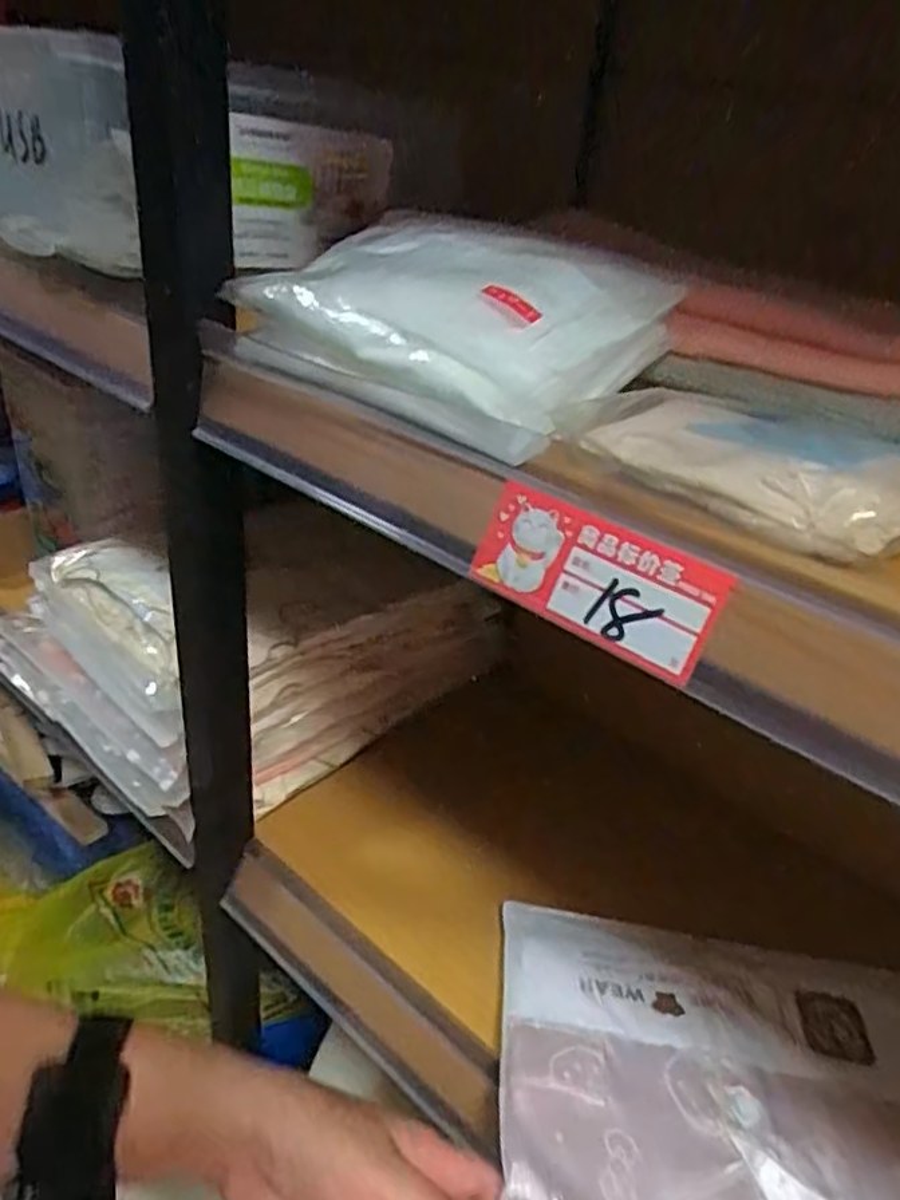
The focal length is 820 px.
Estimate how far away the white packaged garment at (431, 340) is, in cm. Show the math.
Endpoints: (231, 282), (600, 402)
True size ≈ 16.9 cm
Size in pixels = √((600 - 231)² + (402 - 282)²) = 388 px
Distance from the camera = focal length × true size / size in pixels = 820 × 16.9 / 388 = 35.7 cm
